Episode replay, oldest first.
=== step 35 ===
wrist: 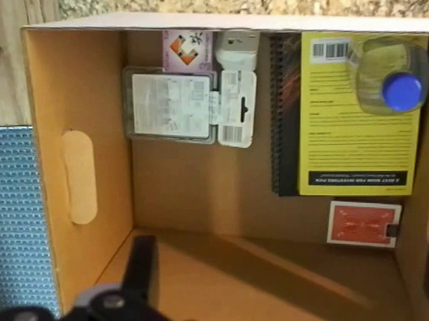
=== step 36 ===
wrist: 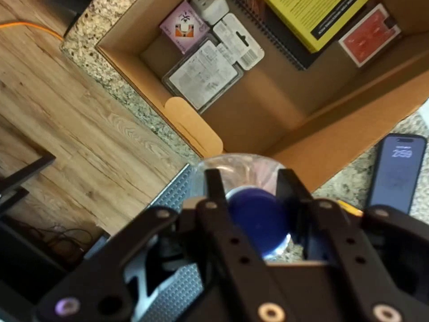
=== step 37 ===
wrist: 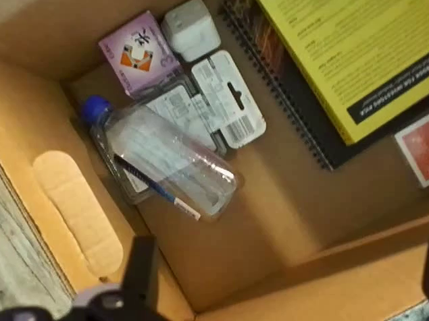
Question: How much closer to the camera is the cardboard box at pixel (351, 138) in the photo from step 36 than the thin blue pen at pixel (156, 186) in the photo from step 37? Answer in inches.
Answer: 4 in

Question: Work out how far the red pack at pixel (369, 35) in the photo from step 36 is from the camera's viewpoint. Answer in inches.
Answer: Approx. 23 in

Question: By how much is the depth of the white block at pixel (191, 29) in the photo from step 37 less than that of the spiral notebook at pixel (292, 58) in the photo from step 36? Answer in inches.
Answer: 4 in

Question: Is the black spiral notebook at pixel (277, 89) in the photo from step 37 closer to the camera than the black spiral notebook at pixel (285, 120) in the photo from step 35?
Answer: Yes

